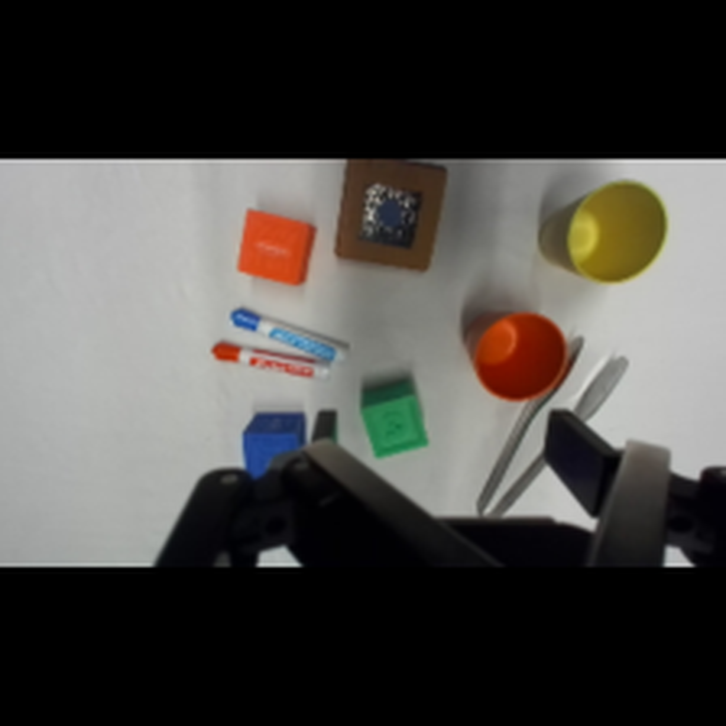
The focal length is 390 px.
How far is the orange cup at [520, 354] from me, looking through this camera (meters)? 0.409 m.
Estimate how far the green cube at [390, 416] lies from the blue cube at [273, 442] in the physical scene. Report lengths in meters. 0.121 m.
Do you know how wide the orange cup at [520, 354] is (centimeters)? 9.2 cm.
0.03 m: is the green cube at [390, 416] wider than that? Yes.
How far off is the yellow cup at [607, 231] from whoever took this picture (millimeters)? 382 mm.
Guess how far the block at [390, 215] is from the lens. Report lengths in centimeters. 35.9 cm.
